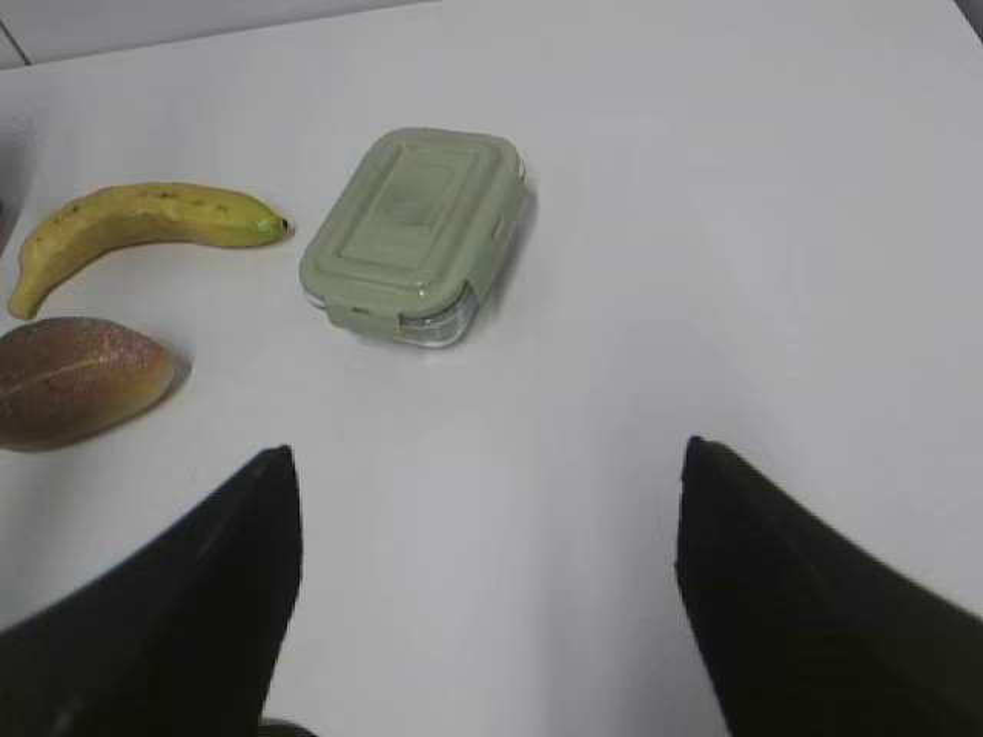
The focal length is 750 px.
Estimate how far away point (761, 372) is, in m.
0.402
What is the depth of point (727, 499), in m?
0.099
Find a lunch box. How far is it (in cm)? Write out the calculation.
Location: (412, 231)
Edges: (342, 193), (499, 272)
Span in pixels = √((499 − 342)² + (272 − 193)²) = 176 px
Physical span ≈ 10.6 cm
Distance from the camera = focal length × physical span ÷ span in pixels = 750 × 10.6 ÷ 176 = 45.2 cm
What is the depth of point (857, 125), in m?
0.496
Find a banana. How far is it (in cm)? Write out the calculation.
Location: (146, 223)
Edges: (18, 268), (252, 196)
Span in pixels = √((252 − 18)² + (268 − 196)²) = 245 px
Physical span ≈ 16.6 cm
Distance from the camera = focal length × physical span ÷ span in pixels = 750 × 16.6 ÷ 245 = 50.8 cm
